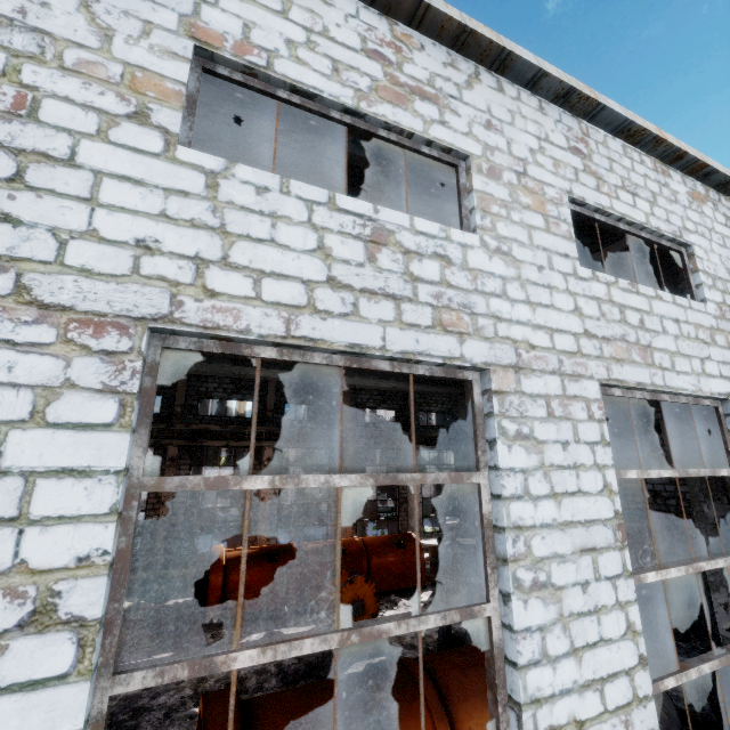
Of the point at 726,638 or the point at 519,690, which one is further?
the point at 726,638

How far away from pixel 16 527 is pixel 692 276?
27.9 feet

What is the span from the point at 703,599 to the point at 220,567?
1735 cm

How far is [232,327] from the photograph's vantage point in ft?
8.68

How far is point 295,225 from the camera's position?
3061 millimetres

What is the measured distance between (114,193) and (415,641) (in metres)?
14.2

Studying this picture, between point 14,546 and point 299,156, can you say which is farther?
point 299,156

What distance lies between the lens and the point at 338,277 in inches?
122

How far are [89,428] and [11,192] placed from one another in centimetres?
158

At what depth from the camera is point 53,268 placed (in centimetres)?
228

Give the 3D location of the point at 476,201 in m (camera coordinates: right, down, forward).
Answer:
(1.24, -1.82, 4.06)

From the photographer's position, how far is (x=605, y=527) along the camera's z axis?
12.0 feet

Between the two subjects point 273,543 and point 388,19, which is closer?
point 388,19

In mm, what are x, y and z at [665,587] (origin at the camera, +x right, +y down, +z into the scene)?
(11483, 8520, 13945)

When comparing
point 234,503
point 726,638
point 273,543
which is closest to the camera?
point 726,638

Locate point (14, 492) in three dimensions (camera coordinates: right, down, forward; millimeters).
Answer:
(-1890, 685, 1967)

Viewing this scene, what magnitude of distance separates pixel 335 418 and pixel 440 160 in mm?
18904

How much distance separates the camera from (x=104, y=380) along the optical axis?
2.25 m

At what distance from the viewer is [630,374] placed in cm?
444

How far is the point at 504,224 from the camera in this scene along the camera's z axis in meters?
4.16

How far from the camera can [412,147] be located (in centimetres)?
400

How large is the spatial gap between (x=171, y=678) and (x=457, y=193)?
4.85 metres

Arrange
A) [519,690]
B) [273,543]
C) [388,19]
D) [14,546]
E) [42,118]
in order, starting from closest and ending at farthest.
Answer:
[14,546] < [42,118] < [519,690] < [388,19] < [273,543]
